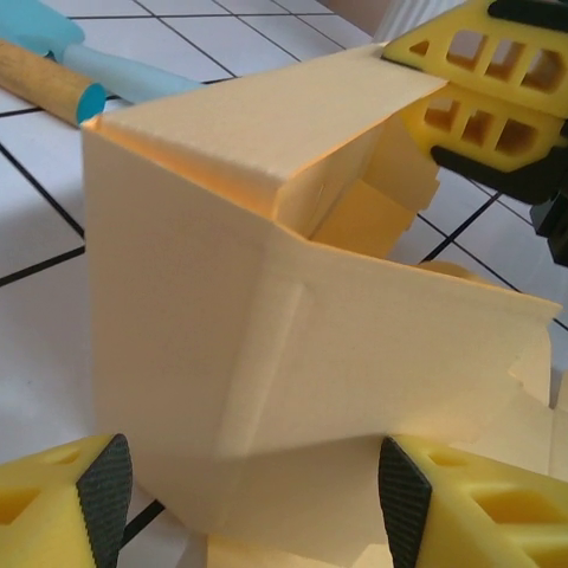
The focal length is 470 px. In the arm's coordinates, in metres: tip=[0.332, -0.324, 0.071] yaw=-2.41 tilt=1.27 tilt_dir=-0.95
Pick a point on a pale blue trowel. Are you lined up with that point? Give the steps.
Pale blue trowel: at (28, 24)
Spot straight below the gripper: (238, 479)
Error right in the picture: about -0.134 m
Error up in the picture: about 0.280 m
Picture right, in the arm's axes = (cos(yaw), sin(yaw)) = (cos(-2.41), sin(-2.41)) = (-0.744, -0.668)
Picture up, in the arm's axes = (-sin(yaw), cos(yaw)) = (0.668, -0.744)
Move = error right * picture right + error up * picture up = -0.134 * (-0.744, -0.668) + 0.280 * (0.668, -0.744) = (0.287, -0.119) m
Goal = tip + move = (0.332, -0.324) + (0.287, -0.119) = (0.619, -0.443) m
Distance to move = sqrt(0.287^2 + (-0.119)^2) = 0.311 m
Lined up (within 0.02 m)? 0.311 >= 0.02, so no
